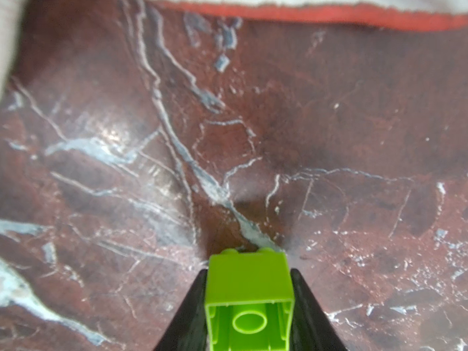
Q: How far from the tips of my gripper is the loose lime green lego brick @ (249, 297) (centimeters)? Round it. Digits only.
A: 2
